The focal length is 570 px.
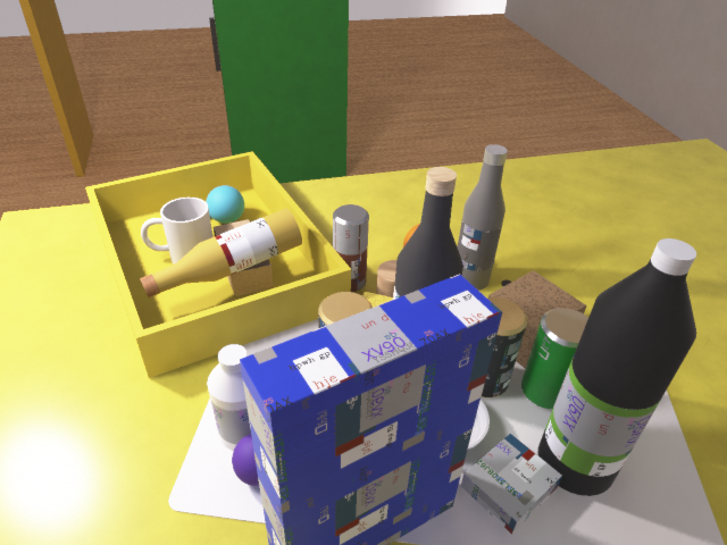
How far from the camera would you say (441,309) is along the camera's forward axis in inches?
17.12

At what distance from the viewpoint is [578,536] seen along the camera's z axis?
1.966 ft

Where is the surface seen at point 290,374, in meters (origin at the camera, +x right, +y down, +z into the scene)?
(-0.049, 0.068, 0.380)

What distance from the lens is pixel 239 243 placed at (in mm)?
806

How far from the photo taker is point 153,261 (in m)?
0.927

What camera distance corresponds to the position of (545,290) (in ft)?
2.595

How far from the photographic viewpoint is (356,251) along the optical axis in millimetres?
837

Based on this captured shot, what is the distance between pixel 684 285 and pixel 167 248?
2.404 ft

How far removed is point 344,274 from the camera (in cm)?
81.3

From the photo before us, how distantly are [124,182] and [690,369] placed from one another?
93.3 cm

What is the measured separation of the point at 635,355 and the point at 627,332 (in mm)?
23

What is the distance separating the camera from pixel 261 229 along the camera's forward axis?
0.819 metres

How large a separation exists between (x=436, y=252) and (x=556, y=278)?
1.315 feet

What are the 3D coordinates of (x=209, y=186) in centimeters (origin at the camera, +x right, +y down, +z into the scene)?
(-29.0, -16.2, 106.6)

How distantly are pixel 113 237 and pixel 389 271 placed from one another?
0.490 m

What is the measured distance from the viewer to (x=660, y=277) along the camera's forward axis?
477mm

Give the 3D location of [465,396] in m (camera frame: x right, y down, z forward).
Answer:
(0.086, 0.106, 0.484)
